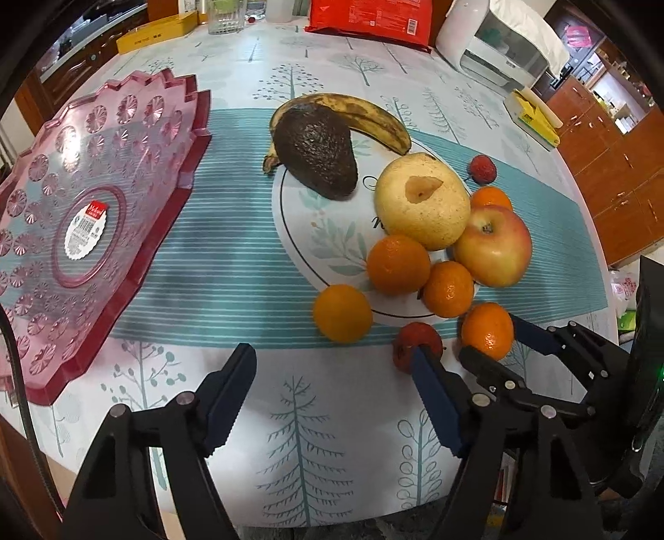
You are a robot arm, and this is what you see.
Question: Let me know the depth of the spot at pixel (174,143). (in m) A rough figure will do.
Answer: 0.13

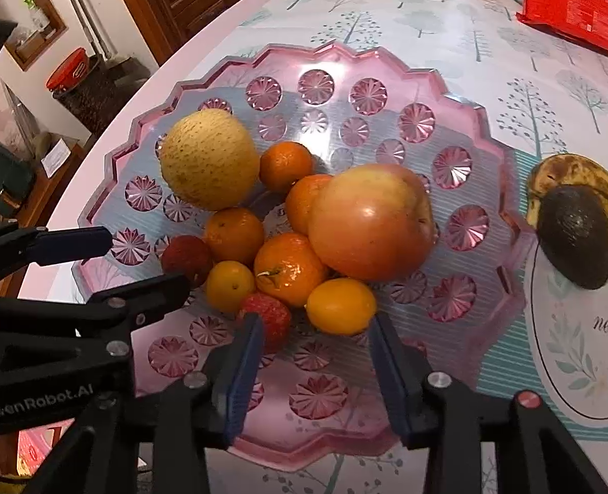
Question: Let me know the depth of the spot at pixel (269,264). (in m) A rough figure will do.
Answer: 0.17

